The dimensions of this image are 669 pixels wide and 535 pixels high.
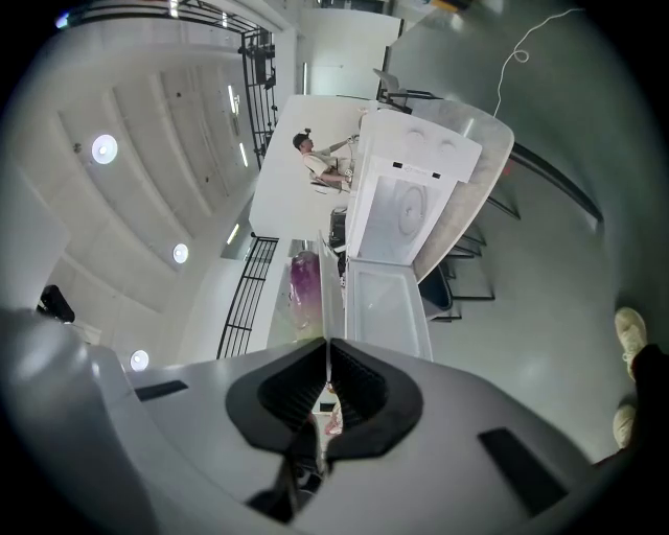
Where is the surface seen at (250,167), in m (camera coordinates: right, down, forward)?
(-3.786, -4.432, 5.945)

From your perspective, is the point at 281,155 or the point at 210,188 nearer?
the point at 281,155

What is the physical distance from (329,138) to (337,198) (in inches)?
54.83

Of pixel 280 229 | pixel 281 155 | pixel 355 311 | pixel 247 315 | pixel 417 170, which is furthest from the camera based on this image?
pixel 280 229

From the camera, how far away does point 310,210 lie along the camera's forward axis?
158.05 inches

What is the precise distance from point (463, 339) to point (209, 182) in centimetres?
744.6

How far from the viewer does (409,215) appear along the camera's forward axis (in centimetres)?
47.5

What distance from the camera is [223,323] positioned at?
3.673m

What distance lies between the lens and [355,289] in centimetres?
48.2

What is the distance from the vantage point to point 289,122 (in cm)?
227.6

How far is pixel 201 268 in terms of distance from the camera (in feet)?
14.003

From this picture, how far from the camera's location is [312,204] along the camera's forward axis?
150.78 inches

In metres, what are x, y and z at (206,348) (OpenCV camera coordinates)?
(-3.433, 2.215, 3.260)

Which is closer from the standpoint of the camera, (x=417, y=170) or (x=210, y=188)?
(x=417, y=170)

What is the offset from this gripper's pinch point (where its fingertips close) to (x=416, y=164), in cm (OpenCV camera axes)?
(19.0, -28.0, 18.7)

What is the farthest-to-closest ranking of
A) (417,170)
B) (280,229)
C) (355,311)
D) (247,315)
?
1. (280,229)
2. (247,315)
3. (355,311)
4. (417,170)

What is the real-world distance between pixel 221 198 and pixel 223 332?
5.104 m

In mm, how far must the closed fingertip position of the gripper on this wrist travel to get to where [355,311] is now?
349

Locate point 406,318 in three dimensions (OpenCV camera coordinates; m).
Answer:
(0.217, 0.158, 0.442)

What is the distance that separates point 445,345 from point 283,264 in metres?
4.304

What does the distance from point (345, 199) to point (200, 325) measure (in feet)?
17.224

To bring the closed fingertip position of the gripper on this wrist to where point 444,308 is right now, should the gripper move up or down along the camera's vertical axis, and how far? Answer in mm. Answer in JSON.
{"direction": "down", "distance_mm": 158}

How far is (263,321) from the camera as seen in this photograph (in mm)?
3778

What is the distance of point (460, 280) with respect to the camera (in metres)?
1.097

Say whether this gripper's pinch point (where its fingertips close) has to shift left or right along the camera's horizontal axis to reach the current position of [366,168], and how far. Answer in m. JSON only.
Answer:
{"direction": "right", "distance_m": 0.081}

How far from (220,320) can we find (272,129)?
215.86 inches

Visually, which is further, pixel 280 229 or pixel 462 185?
pixel 280 229
